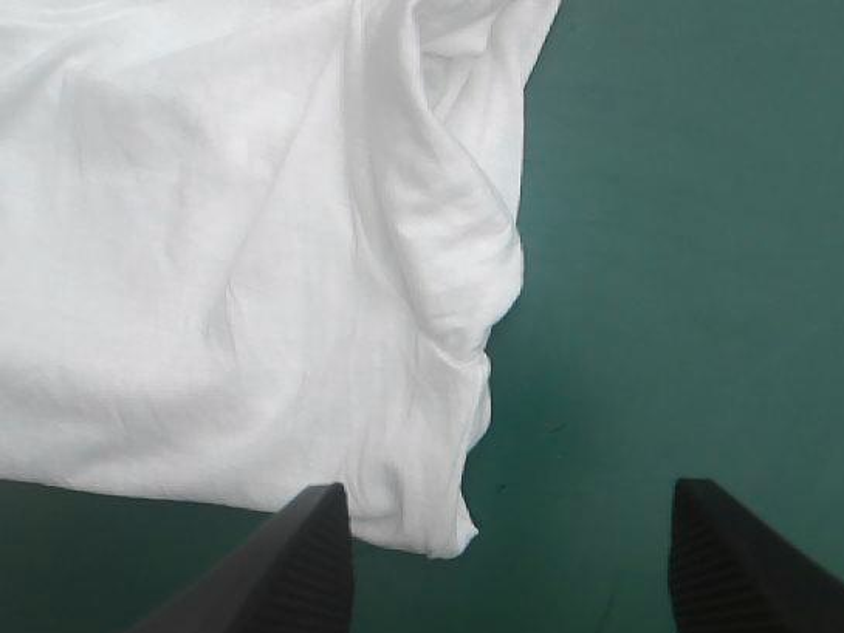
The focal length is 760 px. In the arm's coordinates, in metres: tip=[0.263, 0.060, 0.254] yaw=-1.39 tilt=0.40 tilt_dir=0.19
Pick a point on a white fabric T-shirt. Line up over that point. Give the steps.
White fabric T-shirt: at (259, 194)
Going straight down, the gripper lands at: (497, 435)
Offset right in the picture ≈ -0.092 m
Offset up in the picture ≈ 0.091 m
Picture right, in the arm's axes = (cos(yaw), sin(yaw)) = (cos(-1.39), sin(-1.39)) = (0.180, -0.984)
Picture up, in the arm's axes = (-sin(yaw), cos(yaw)) = (0.984, 0.180)
Move = offset right · picture right + offset up · picture up = -0.092 · (0.180, -0.984) + 0.091 · (0.984, 0.180) = (0.073, 0.107) m
New position = tip + move = (0.263, 0.060) + (0.073, 0.107) = (0.336, 0.167) m
Distance to move = √(0.073² + 0.107²) = 0.130 m
Lined up to begin with (within 0.02 m)? 0.130 ≥ 0.02, so no
